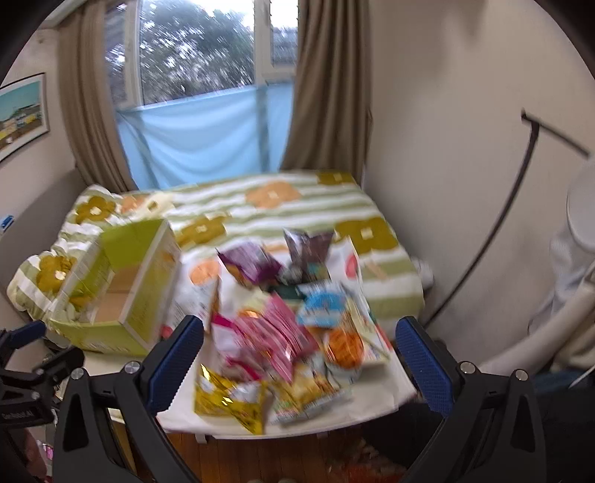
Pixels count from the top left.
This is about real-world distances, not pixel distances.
Can you measure the point at (x=113, y=259) to the point at (x=436, y=207)? Around 112.1cm, point to point.
Distance of the point at (x=113, y=259) from the lens? 47.8cm.
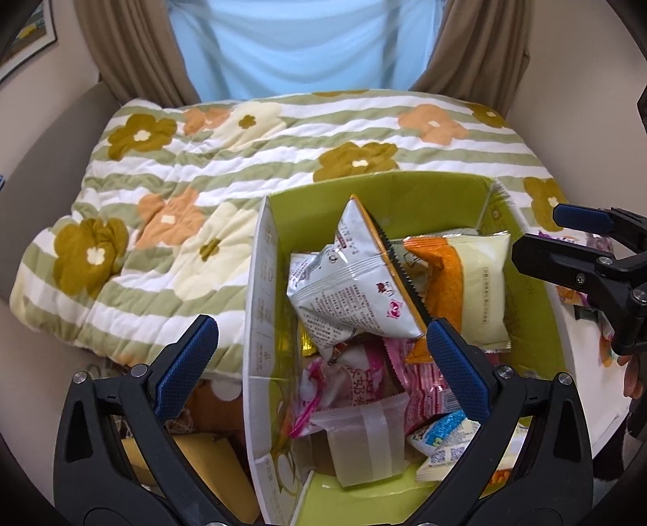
Can you measure the point at (x=281, y=59) to the point at (x=487, y=196)? Around 122.5cm, point to point.
Distance of the point at (x=298, y=141) from the lens? 75.7cm.
